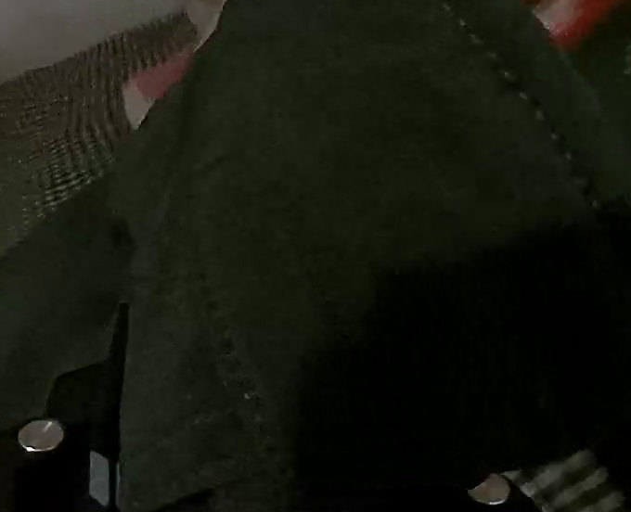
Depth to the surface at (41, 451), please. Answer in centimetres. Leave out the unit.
7.1
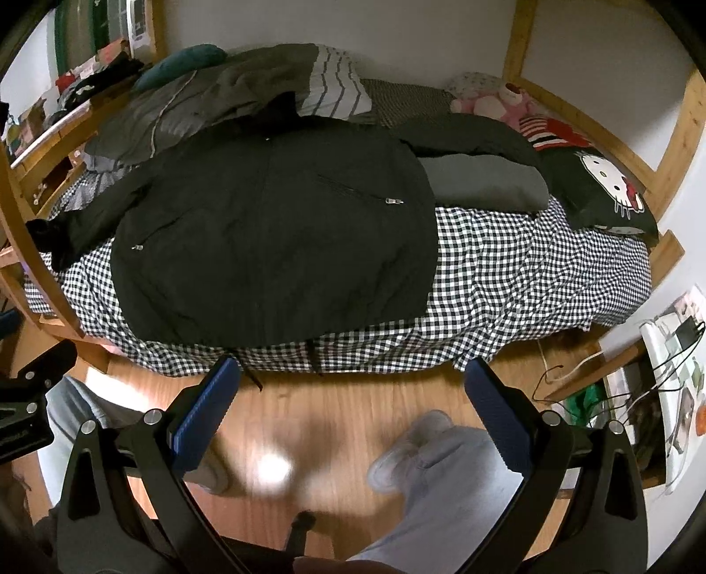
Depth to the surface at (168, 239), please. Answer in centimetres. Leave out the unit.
36.7
